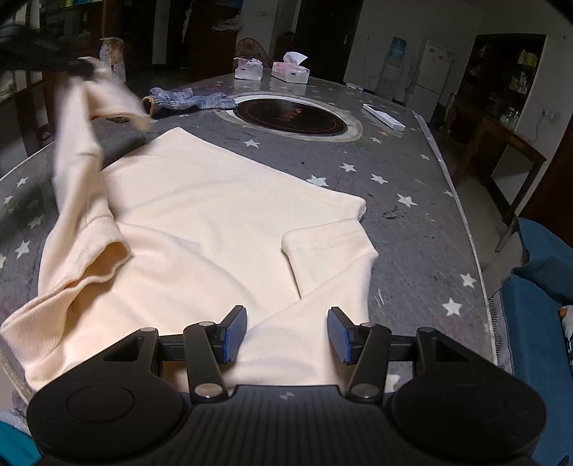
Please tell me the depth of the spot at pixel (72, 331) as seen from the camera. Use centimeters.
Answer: approximately 13.2 centimeters
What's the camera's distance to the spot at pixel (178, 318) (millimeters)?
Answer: approximately 146 millimeters
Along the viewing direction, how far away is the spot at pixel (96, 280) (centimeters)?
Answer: approximately 14.7 centimeters
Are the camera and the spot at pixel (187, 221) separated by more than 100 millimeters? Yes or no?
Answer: yes
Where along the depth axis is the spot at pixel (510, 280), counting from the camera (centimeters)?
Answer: approximately 74.7 centimeters
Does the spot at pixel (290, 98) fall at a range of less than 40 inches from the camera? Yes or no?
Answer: yes
